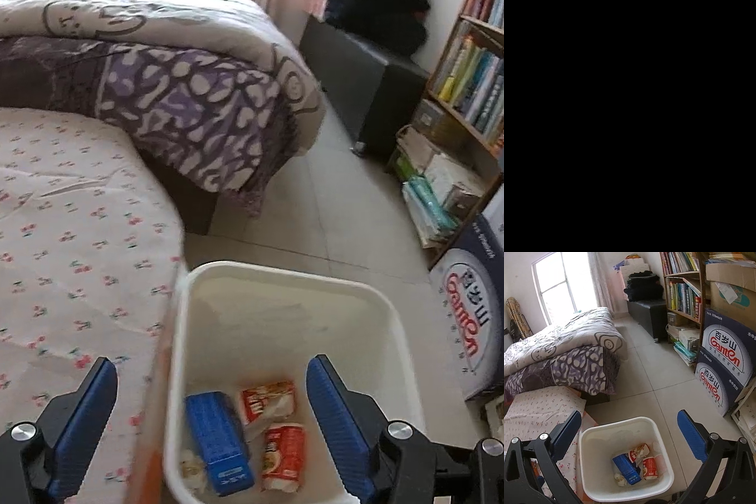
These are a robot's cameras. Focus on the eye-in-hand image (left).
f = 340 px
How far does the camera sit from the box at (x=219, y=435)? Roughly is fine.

41 centimeters

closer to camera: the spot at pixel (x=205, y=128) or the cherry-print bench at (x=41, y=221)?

the cherry-print bench at (x=41, y=221)

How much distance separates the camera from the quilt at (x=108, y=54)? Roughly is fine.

44 centimeters

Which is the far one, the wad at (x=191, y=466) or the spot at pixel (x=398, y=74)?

the spot at pixel (x=398, y=74)

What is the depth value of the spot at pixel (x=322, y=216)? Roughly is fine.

89 centimeters

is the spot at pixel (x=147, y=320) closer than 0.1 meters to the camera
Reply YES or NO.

NO

